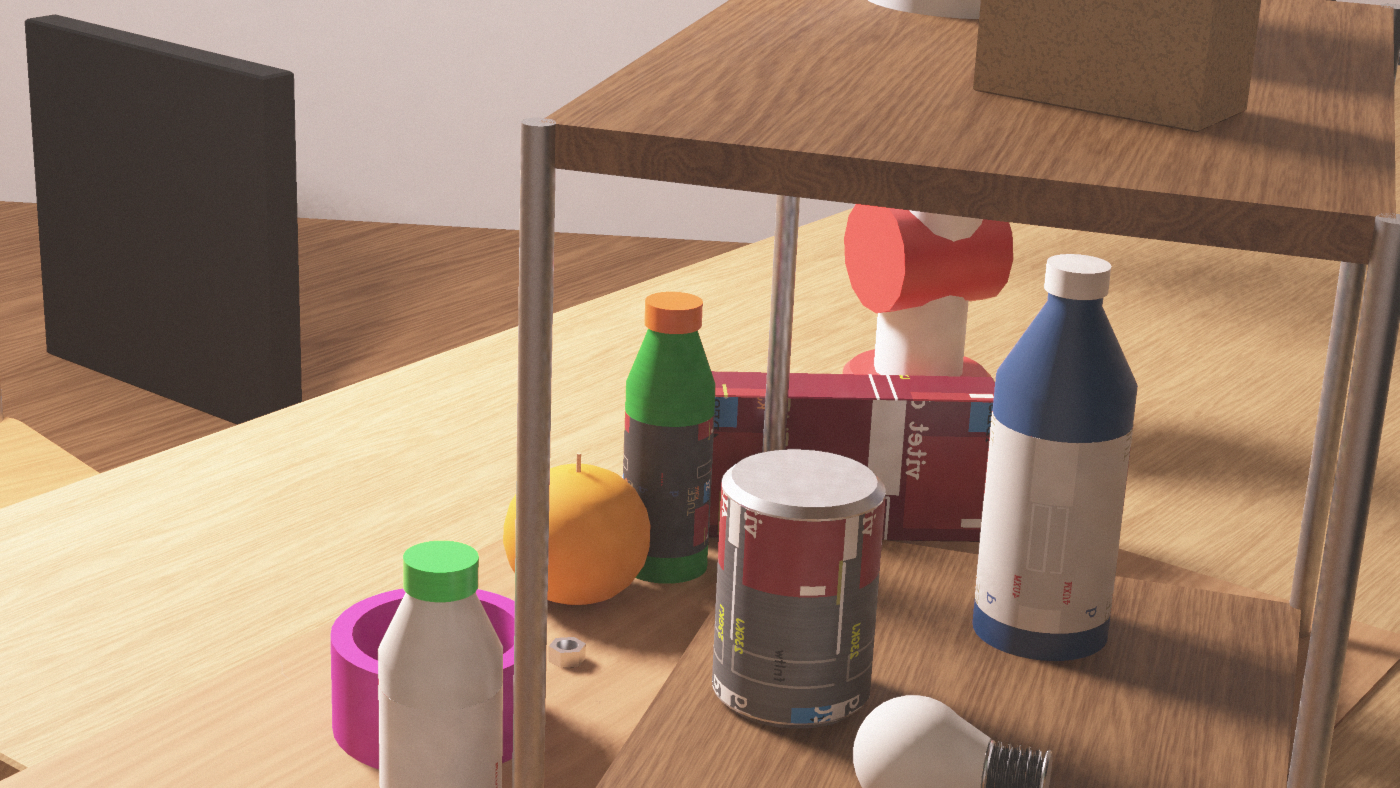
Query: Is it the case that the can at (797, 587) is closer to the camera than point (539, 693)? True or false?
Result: false
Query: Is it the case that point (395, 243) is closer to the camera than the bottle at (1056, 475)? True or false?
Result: false
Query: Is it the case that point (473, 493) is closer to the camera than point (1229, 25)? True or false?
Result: false
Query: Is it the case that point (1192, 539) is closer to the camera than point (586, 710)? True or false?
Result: false
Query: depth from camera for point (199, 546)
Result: 120.5 cm
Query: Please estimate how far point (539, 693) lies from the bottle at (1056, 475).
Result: 31.7 cm
